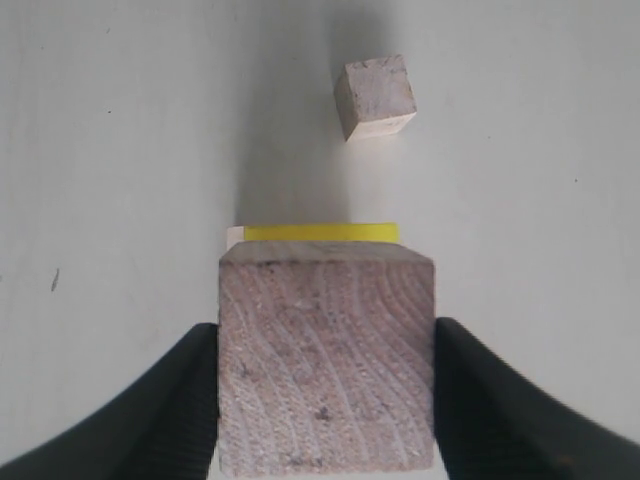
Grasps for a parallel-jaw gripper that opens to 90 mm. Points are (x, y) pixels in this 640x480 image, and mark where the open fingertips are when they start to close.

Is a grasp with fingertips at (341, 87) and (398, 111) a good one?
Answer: No

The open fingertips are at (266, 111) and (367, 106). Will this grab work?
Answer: No

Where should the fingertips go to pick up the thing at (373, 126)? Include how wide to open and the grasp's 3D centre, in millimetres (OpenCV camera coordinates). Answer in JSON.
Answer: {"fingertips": [[352, 165], [392, 54]], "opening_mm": 85, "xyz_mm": [37, -77, 337]}

